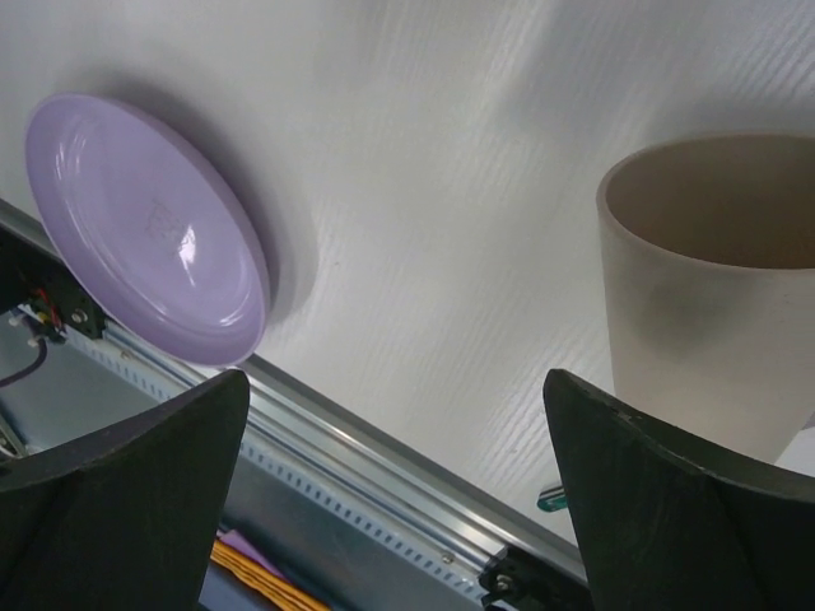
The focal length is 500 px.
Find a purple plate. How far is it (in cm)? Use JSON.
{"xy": [143, 219], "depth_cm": 34.9}
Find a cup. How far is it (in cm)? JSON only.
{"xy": [708, 217], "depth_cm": 17.6}
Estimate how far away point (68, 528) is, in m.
0.070
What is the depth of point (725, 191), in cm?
17.4
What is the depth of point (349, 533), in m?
0.491
